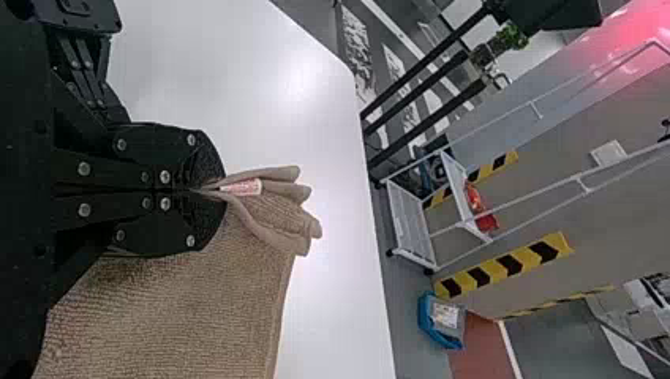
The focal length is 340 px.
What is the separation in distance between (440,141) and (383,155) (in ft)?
2.149

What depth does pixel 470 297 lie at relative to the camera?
2.177 m

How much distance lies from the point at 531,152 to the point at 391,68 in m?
2.395

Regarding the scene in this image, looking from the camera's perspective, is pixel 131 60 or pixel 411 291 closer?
pixel 131 60

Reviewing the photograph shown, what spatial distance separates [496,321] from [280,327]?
2.755 metres

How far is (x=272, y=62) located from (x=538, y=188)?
6.113ft

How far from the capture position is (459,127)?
8.447 ft

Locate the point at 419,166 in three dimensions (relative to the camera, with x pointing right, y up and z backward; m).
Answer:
(0.624, 0.169, -2.704)

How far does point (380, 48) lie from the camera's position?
4.158m

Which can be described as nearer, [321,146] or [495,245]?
[321,146]

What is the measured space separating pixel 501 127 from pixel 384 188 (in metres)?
0.869

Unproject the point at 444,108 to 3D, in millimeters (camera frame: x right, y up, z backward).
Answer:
(625, 478, -2048)

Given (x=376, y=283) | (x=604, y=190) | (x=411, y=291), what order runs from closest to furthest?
(x=376, y=283)
(x=604, y=190)
(x=411, y=291)

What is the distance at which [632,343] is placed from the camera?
6245mm

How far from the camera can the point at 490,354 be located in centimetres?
229.2

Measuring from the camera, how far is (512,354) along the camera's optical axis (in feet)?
8.310

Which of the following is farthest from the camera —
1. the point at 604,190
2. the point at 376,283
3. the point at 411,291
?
the point at 411,291

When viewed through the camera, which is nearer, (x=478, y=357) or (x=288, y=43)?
(x=288, y=43)

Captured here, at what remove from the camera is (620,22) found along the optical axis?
203.5cm

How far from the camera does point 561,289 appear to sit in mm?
2124

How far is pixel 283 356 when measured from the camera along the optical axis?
315 mm

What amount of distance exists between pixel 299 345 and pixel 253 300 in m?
0.077

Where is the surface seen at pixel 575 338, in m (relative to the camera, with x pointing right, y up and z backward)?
(2.762, -1.768, -3.980)
